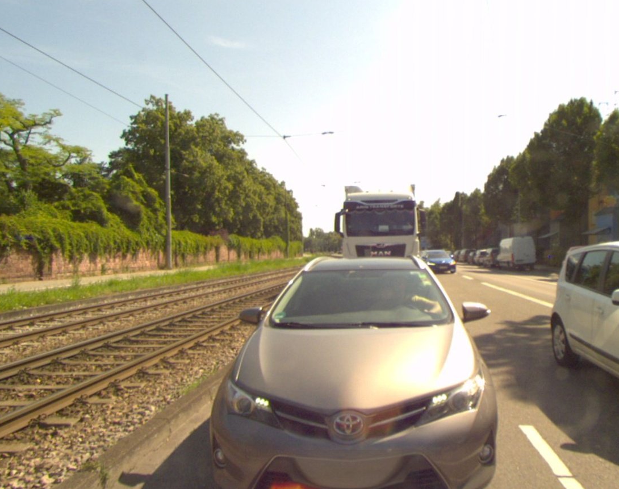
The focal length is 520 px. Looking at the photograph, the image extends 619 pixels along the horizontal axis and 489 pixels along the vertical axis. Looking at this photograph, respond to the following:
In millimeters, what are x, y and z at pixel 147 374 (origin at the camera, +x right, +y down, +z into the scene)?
(-2068, 1747, 7309)

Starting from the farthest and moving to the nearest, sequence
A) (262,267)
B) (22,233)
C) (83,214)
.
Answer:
(262,267) > (83,214) > (22,233)

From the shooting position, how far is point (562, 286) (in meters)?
6.72

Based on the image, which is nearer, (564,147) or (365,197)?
(365,197)

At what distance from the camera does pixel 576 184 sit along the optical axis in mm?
36561

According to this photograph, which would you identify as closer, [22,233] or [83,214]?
[22,233]

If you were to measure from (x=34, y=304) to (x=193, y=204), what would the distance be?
38536mm

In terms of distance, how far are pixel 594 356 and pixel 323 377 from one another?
3267mm

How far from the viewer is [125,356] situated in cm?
892

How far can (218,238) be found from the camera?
49.6 m

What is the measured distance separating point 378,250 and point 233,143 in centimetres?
5150

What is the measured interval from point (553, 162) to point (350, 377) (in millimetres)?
39473

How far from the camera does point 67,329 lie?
12400mm

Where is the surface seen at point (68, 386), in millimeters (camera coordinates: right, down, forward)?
(-2926, 1798, 7025)

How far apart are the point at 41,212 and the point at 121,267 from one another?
18.3 ft

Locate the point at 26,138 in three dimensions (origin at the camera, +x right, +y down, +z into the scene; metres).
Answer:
(-25.02, -9.54, 52.02)

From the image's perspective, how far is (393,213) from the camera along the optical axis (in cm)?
1620

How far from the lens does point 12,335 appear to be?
11.5m

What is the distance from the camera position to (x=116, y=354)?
9.15 meters

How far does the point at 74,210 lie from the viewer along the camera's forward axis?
93.1ft

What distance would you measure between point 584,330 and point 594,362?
0.35m

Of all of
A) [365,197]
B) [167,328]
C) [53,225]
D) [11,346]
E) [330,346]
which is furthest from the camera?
[53,225]

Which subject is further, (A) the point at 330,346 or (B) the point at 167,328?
(B) the point at 167,328
